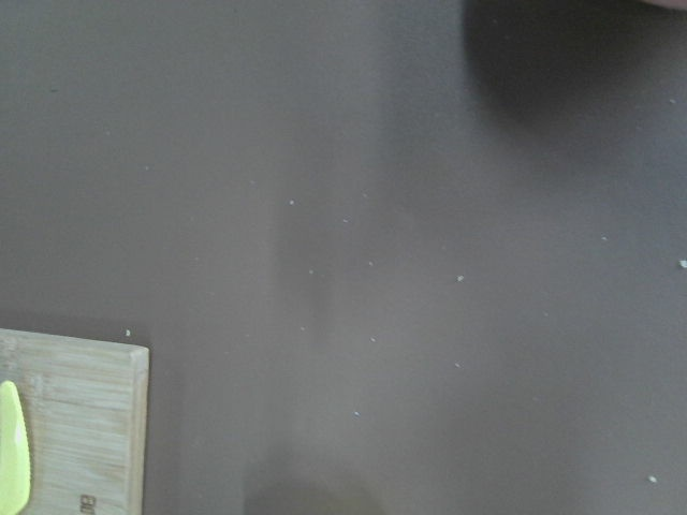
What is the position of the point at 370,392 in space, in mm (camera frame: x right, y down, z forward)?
(14, 71, 260)

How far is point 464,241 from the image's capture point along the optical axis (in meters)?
0.249

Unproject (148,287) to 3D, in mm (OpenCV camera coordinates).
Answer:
(-116, 18, 293)

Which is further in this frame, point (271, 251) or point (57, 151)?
point (57, 151)

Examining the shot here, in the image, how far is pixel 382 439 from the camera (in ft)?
0.849

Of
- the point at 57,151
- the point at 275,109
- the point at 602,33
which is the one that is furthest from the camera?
the point at 57,151

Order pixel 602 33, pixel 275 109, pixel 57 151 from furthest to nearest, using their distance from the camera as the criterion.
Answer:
pixel 57 151, pixel 275 109, pixel 602 33

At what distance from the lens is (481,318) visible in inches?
9.72

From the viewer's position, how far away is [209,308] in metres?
0.283

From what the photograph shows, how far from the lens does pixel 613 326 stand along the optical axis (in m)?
0.233

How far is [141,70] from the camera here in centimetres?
29.4

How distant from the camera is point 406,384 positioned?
0.256 meters

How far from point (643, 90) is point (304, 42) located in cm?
17.0

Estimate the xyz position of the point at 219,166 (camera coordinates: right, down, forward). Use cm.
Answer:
(-7.1, -5.1, 28.1)

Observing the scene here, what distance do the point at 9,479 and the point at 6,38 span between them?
274mm

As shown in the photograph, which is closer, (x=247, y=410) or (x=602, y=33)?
(x=602, y=33)

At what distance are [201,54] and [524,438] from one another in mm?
269

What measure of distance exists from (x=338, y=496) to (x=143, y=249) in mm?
178

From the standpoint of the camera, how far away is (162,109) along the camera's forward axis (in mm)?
291

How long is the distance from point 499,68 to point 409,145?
5.7 cm

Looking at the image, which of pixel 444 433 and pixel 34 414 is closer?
pixel 444 433

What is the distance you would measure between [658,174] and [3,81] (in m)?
0.384

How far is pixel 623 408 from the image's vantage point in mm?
232
